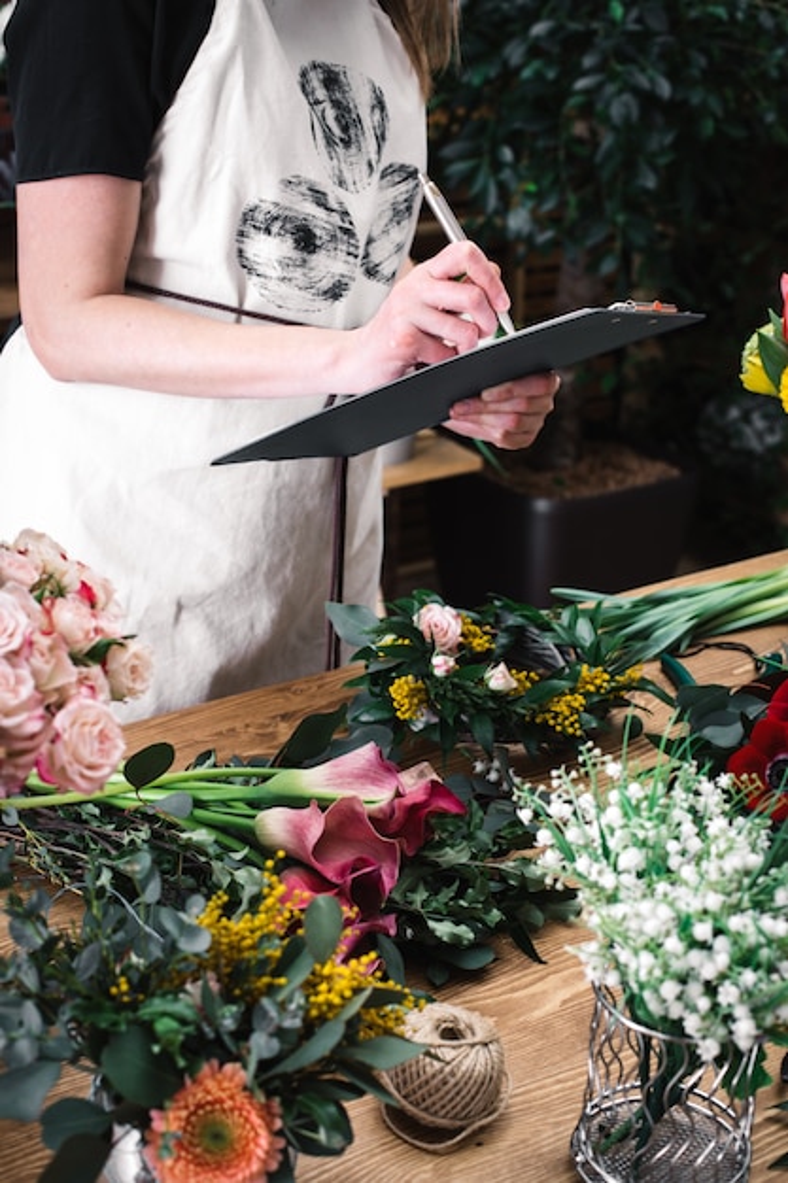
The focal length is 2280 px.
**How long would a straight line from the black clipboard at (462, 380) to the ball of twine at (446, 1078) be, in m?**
around 0.44 metres

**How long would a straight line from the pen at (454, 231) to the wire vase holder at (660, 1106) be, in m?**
around 0.57 metres

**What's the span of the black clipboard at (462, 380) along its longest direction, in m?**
around 0.31 metres

